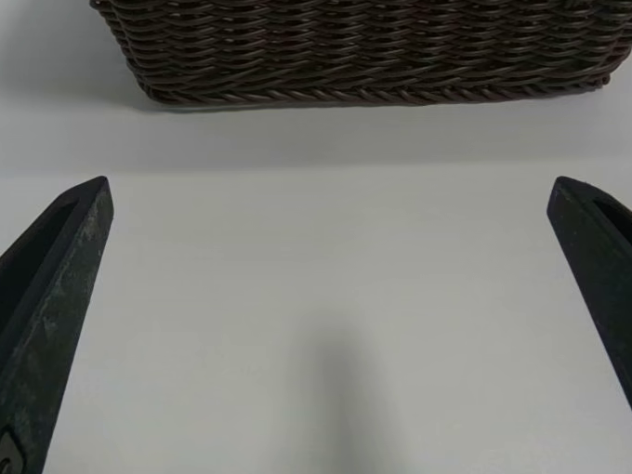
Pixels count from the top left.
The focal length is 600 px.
Estimate depth: the surface at (424, 157). Answer in a sentence.
It's about 10.4 inches away.
Give the depth of the surface at (193, 39) relative to the camera. Answer in a sentence.
The camera is 9.7 inches from the surface at (193, 39).
Quick check: how far is the surface at (307, 244) from the surface at (303, 91)? Tell me briefly.
~3.4 inches
How far from the camera would you say the surface at (184, 314) is? Tell me briefly.
Estimated at 8.3 inches.
Can you tell how far the surface at (150, 203) is from the camera? Answer in a sentence.
That's 9.6 inches.
Is the surface at (256, 49) more than 4 inches from where the picture was taken?
Yes
How much greater is the camera distance to the surface at (303, 91) than to the surface at (307, 244)? Answer in a sentence.
The gap is 1.8 inches.
